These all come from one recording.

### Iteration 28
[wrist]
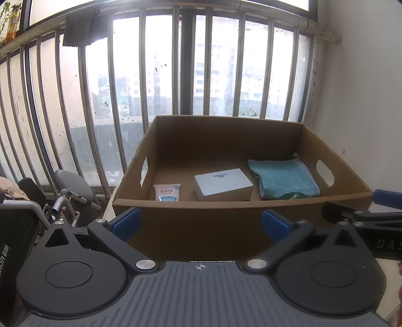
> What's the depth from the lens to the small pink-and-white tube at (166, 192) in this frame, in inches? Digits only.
14
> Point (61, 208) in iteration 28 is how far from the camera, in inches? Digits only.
17
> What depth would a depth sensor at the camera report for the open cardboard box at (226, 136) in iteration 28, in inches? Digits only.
17

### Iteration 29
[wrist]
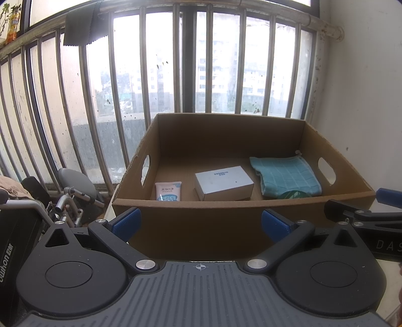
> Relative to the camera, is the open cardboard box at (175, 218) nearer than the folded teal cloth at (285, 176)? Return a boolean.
true
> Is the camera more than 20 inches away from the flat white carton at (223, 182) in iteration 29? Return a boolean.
false
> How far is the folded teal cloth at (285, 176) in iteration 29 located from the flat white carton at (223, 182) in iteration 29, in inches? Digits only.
6
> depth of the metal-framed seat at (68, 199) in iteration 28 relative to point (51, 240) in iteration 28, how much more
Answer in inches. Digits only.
17
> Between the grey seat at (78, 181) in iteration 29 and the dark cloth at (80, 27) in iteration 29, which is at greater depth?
grey seat
